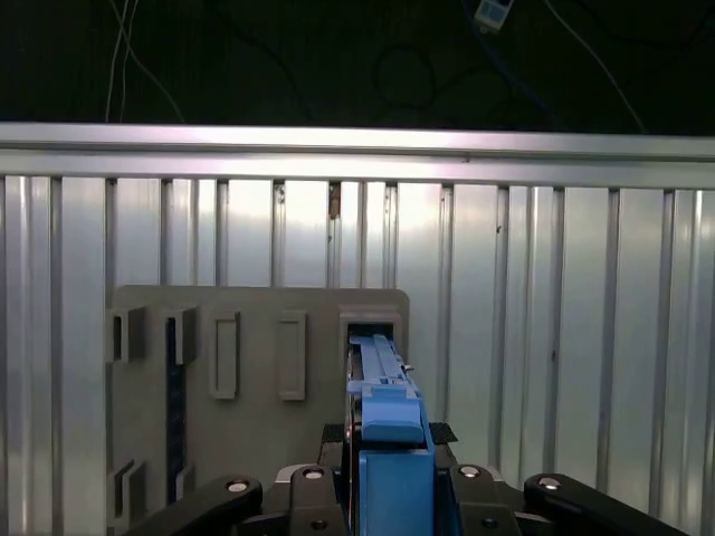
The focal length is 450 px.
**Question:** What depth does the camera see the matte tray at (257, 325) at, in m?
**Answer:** 0.307

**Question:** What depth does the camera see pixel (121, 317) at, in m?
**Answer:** 0.285

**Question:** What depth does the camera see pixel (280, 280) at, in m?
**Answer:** 0.317

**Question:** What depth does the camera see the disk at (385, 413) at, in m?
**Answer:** 0.127

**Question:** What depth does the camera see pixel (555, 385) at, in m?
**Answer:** 0.319

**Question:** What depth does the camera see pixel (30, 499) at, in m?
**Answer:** 0.321

